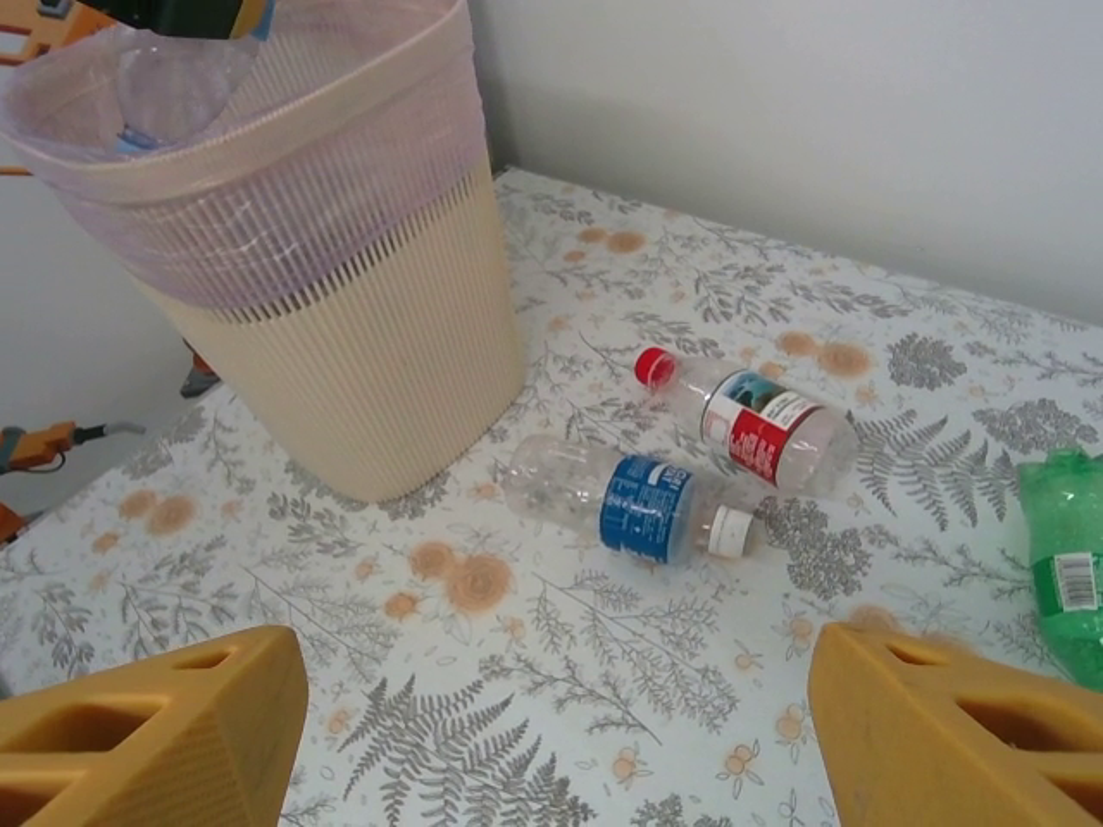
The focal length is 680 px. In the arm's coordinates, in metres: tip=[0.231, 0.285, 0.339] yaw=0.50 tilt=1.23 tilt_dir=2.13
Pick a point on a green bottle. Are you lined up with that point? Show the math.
Green bottle: pixel (1062, 486)
Spot straight below the gripper: below the image
Error right in the image ≈ 0.250 m
Error up in the image ≈ 0.196 m
Image right, in the arm's axes = (cos(yaw), sin(yaw)) = (cos(0.50), sin(0.50)) = (0.878, 0.479)
Image up, in the arm's axes = (-sin(yaw), cos(yaw)) = (-0.479, 0.878)
Move = error right × image right + error up × image up = 0.250 × (0.878, 0.479) + 0.196 × (-0.479, 0.878) = (0.126, 0.292) m
New position = tip + move = (0.231, 0.285) + (0.126, 0.292) = (0.357, 0.577) m
Distance to move = √(0.126² + 0.292²) = 0.318 m
Lined up (within 0.02 m)? 0.318 ≥ 0.02, so no
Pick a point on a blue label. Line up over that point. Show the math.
Blue label: pixel (645, 490)
Spot straight below the gripper: below the image
Error right in the image ≈ 0.012 m
Error up in the image ≈ 0.219 m
Image right, in the arm's axes = (cos(yaw), sin(yaw)) = (cos(0.50), sin(0.50)) = (0.878, 0.479)
Image up, in the arm's axes = (-sin(yaw), cos(yaw)) = (-0.479, 0.878)
Move = error right × image right + error up × image up = 0.012 × (0.878, 0.479) + 0.219 × (-0.479, 0.878) = (-0.094, 0.198) m
New position = tip + move = (0.231, 0.285) + (-0.094, 0.198) = (0.137, 0.483) m
Distance to move = √((-0.094)² + 0.198²) = 0.219 m
Lined up before moving (within 0.02 m)? 0.219 ≥ 0.02, so no
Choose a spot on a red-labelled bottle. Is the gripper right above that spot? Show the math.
Red-labelled bottle: pixel (779, 435)
Spot straight below the gripper: below the image
Error right in the image ≈ 0.102 m
Error up in the image ≈ 0.250 m
Image right, in the arm's axes = (cos(yaw), sin(yaw)) = (cos(0.50), sin(0.50)) = (0.878, 0.479)
Image up, in the arm's axes = (-sin(yaw), cos(yaw)) = (-0.479, 0.878)
Move = error right × image right + error up × image up = 0.102 × (0.878, 0.479) + 0.250 × (-0.479, 0.878) = (-0.030, 0.268) m
New position = tip + move = (0.231, 0.285) + (-0.030, 0.268) = (0.201, 0.553) m
Distance to move = √((-0.030)² + 0.268²) = 0.270 m
Lined up (within 0.02 m)? 0.270 ≥ 0.02, so no
